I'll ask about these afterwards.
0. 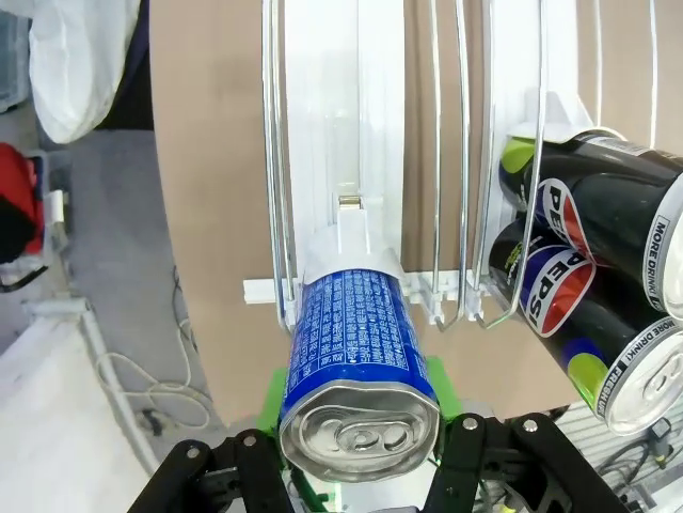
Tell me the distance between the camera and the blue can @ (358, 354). About 4.5 inches
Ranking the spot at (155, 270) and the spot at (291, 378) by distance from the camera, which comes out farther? The spot at (155, 270)
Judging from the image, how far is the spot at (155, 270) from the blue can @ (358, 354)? About 50.2 inches
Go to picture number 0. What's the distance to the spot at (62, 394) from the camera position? About 43.1 inches
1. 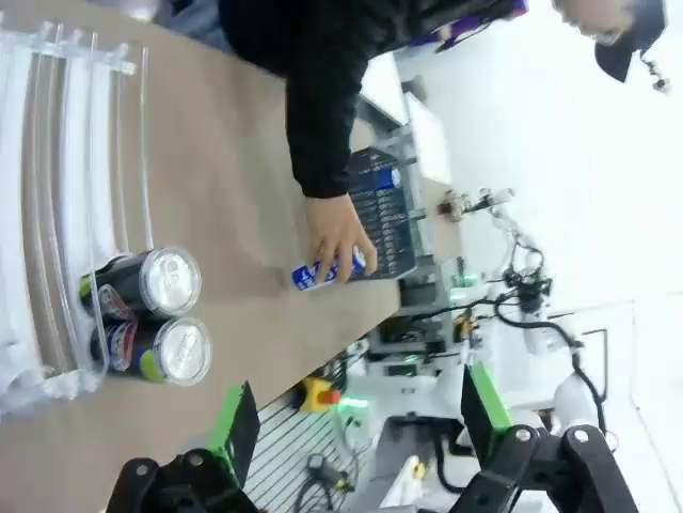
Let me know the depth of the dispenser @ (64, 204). About 12.6 inches
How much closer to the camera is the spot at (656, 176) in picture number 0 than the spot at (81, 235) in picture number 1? 9.4 inches
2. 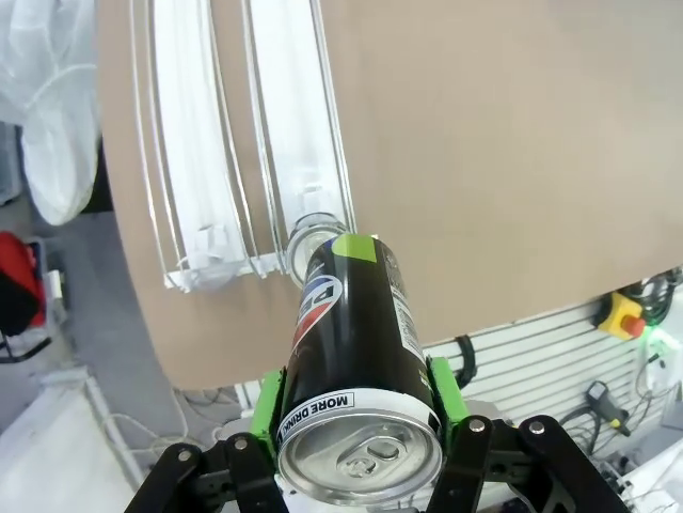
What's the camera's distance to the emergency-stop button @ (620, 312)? About 23.6 inches
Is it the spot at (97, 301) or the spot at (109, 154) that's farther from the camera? The spot at (97, 301)
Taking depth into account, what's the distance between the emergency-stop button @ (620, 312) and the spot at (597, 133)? About 14.1 inches
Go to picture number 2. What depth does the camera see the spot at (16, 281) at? About 39.4 inches
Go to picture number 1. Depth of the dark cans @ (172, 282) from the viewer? About 11.3 inches
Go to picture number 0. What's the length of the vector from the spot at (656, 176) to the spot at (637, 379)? About 2.9 inches
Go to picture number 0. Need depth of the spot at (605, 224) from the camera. About 4.8 inches
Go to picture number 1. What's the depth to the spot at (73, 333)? About 12.5 inches
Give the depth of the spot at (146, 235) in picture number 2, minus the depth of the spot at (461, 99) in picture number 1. -160.9 inches
